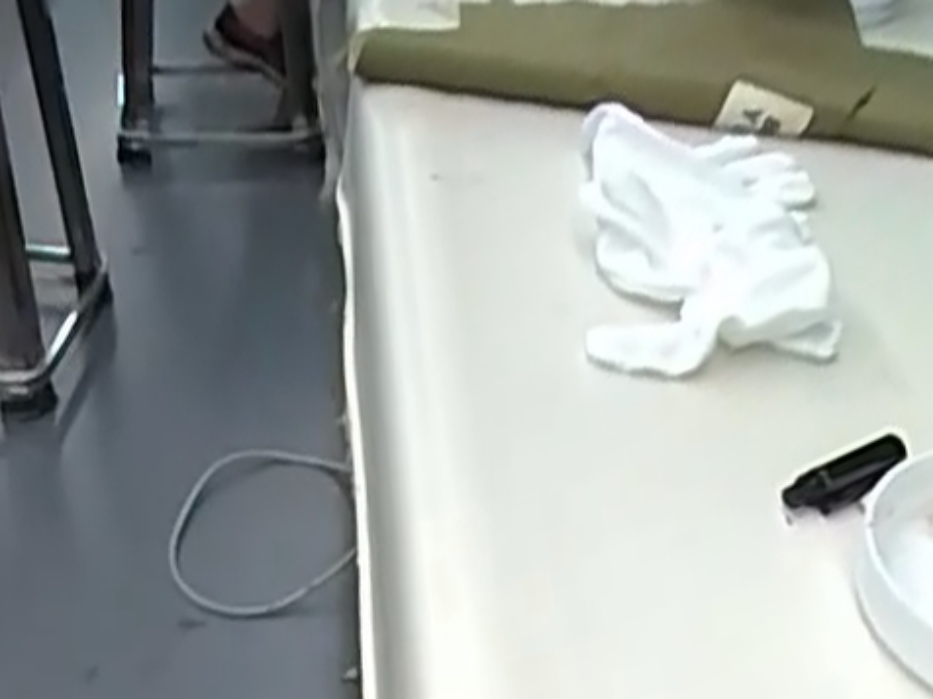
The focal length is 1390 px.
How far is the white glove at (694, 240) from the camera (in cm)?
56.5
